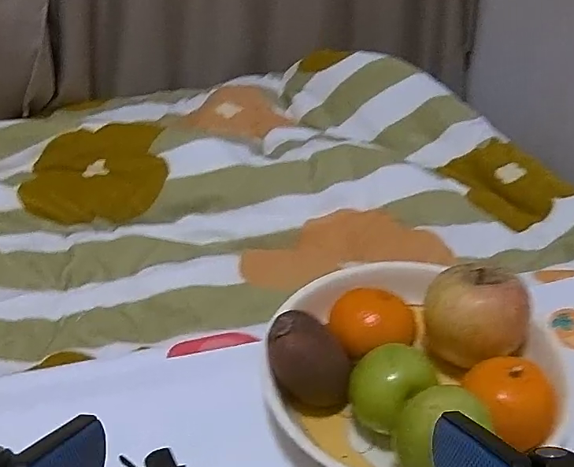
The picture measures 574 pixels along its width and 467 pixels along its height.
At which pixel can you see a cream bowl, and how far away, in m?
(316, 456), 0.290 m

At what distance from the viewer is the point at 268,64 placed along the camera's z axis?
1.414m

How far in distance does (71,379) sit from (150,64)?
1069 millimetres

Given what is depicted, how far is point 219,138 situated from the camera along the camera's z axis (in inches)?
37.62

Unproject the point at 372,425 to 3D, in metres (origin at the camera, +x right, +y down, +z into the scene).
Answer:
(0.048, 0.106, 0.311)

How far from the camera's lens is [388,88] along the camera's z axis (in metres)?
1.137

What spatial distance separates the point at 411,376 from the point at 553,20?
3.697ft

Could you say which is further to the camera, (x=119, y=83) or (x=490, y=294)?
(x=119, y=83)

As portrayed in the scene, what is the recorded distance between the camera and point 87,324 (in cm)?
69.9

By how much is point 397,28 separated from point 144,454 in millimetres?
1365

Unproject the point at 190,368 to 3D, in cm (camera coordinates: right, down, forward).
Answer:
(-6.6, 9.2, 39.1)

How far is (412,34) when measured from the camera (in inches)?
58.05

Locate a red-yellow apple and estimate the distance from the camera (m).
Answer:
(478, 312), 0.347 m

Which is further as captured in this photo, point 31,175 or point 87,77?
point 87,77

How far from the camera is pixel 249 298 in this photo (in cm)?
71.1

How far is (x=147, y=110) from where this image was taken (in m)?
1.214

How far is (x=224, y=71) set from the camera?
138.6cm

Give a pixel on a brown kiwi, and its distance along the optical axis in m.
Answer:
(309, 357), 0.328 m

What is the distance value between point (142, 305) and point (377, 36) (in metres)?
1.049

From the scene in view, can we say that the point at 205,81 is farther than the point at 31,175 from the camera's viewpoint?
Yes
